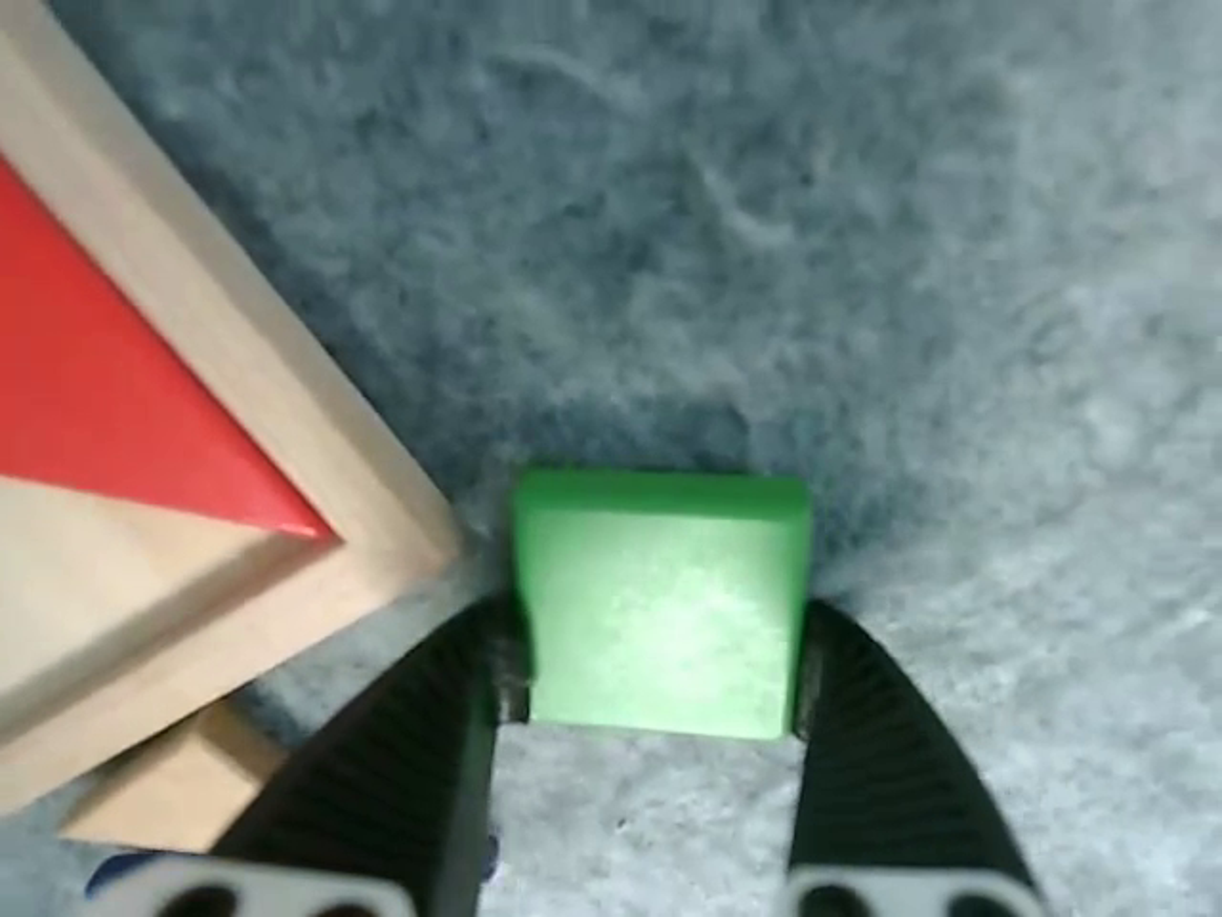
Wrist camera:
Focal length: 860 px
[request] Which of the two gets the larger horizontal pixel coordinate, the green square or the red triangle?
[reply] the green square
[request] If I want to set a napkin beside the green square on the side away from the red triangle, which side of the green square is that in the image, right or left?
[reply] right
